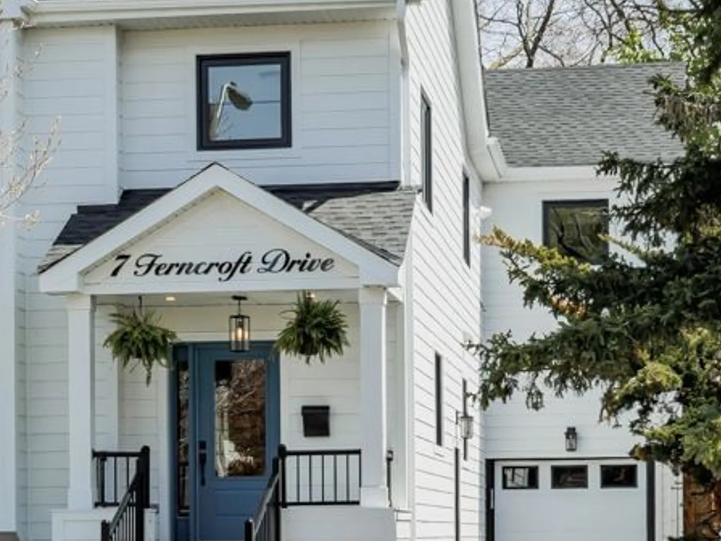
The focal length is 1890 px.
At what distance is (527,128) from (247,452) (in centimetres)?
1030

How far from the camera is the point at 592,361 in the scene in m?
11.8

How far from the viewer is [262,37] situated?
19649mm

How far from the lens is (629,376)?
12821 millimetres

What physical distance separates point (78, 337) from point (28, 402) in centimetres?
139

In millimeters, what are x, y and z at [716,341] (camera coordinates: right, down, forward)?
(2302, 462, 12391)

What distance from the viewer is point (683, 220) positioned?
12.9m

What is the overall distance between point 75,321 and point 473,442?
28.3 ft

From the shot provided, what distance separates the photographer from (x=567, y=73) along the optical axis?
98.2ft

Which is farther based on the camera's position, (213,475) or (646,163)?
(213,475)

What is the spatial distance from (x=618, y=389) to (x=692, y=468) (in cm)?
122

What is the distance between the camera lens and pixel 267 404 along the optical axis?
1979cm

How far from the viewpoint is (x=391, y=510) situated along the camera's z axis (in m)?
18.0

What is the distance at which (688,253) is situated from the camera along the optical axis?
12.6 m

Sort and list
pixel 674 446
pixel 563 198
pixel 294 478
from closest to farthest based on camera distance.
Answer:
1. pixel 674 446
2. pixel 294 478
3. pixel 563 198

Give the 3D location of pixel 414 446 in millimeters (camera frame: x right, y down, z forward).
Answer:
(554, 1806, 19402)

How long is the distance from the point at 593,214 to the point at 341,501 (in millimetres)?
3756

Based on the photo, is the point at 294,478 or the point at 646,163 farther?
the point at 294,478

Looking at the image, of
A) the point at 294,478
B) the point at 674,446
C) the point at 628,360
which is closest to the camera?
the point at 628,360

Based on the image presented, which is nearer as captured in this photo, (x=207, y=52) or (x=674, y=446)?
(x=674, y=446)

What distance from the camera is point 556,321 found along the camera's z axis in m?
25.0

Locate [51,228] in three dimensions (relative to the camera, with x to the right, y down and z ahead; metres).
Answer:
(-3.19, -0.43, 19.43)

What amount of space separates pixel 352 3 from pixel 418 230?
2.49m
